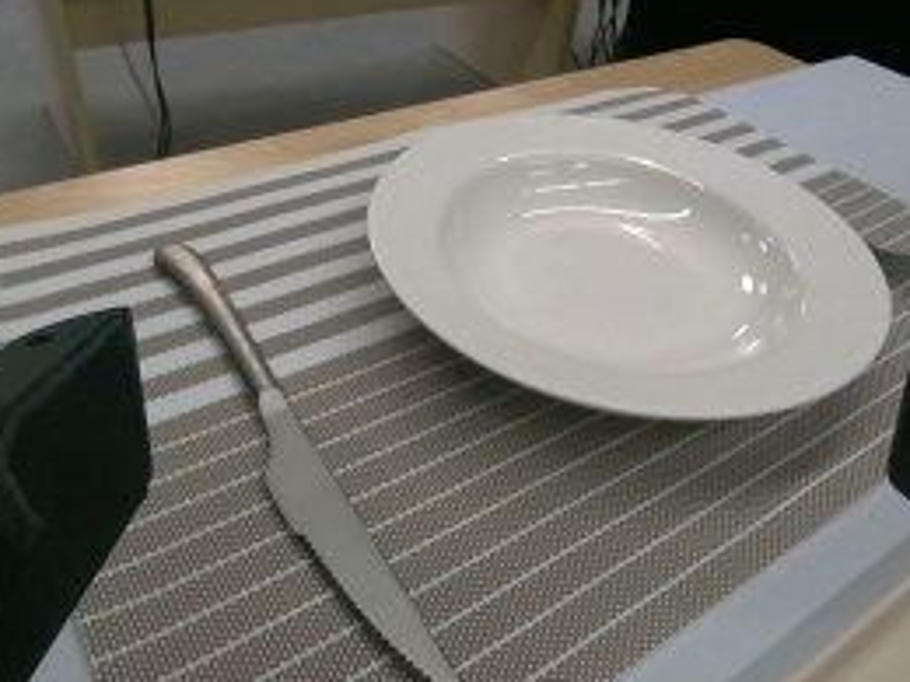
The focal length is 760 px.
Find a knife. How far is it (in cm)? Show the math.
Location: (320, 519)
Opposite edges: (274, 501), (328, 469)
Span in pixels = sqrt((328 - 274)**2 + (501 - 469)**2) = 63 px
True span ~ 2.0 cm
Depth = focal length * true span / span in pixels = 760 * 2.0 / 63 = 24.1 cm
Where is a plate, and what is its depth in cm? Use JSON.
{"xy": [621, 264], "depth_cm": 35.0}
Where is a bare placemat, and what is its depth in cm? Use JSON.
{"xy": [575, 522], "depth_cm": 24.7}
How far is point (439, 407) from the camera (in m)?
0.281
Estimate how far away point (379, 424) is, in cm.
27.2
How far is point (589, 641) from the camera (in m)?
0.217
